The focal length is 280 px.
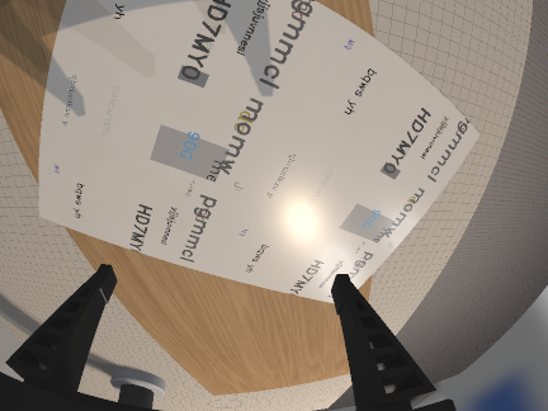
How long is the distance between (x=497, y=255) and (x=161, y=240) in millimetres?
2584

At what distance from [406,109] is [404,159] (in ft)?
0.12

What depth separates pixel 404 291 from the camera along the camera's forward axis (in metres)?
0.28

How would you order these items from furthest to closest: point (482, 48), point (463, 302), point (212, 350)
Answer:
point (463, 302) → point (212, 350) → point (482, 48)

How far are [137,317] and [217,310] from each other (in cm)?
8.9

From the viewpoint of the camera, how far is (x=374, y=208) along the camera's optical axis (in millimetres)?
208

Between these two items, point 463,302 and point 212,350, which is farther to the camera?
point 463,302

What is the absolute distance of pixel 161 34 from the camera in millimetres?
123

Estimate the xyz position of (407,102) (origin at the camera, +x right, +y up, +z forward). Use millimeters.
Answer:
(89, 68, 163)

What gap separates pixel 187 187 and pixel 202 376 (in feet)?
1.04

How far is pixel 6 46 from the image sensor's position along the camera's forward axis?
0.321 feet

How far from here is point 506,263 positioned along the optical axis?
1.93 meters

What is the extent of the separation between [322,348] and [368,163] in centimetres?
25.8

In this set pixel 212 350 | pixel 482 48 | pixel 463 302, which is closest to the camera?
pixel 482 48

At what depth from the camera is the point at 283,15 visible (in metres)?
0.13

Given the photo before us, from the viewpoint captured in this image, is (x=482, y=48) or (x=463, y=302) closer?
(x=482, y=48)

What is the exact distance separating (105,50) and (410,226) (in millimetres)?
258

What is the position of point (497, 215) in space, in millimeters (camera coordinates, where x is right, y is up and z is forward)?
(1574, -53, 1534)

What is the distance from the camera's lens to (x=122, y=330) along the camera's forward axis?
26.5cm

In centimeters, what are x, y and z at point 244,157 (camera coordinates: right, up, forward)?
(-1.8, 3.0, 17.2)

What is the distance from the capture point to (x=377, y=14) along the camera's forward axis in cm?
13.0

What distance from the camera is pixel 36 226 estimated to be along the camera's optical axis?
0.574 feet
